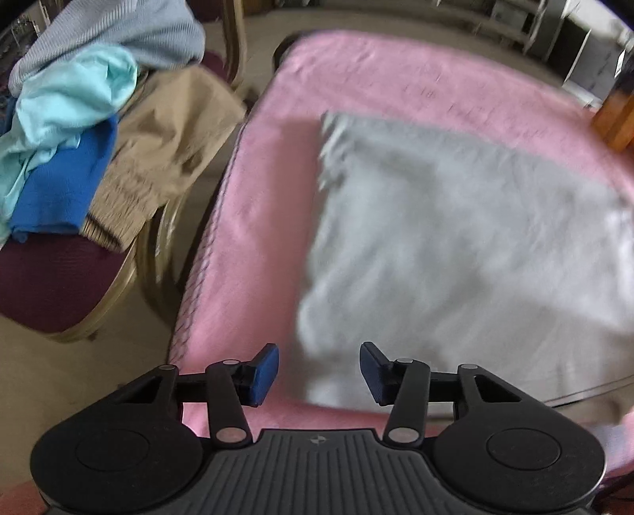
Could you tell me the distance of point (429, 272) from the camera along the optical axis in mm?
188

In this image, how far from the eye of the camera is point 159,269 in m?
0.205

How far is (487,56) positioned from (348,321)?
78.56 inches

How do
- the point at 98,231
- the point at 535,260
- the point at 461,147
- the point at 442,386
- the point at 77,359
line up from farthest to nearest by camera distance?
the point at 77,359 → the point at 461,147 → the point at 535,260 → the point at 98,231 → the point at 442,386

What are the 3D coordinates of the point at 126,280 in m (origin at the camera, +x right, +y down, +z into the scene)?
(-0.147, 0.004, 0.191)

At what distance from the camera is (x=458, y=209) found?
20.9cm

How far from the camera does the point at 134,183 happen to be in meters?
0.170

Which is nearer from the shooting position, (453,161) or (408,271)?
(408,271)

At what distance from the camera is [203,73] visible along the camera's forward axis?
214mm

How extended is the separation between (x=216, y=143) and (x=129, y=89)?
0.088 meters

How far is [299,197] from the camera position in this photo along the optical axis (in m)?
0.224

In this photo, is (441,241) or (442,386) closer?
(442,386)

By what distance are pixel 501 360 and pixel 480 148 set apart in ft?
0.689

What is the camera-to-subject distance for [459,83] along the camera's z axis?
314mm

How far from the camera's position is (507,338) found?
0.558 feet

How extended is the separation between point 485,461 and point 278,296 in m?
0.162

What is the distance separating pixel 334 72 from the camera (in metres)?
0.312

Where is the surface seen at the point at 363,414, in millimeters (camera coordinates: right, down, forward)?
(27, 82, 158)

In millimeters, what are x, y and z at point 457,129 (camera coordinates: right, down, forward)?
(152, -158, 265)

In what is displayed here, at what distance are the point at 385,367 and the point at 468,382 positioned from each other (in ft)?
0.104

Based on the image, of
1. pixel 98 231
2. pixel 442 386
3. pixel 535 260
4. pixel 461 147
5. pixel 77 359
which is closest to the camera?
pixel 442 386

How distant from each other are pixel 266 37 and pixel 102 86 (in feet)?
5.057
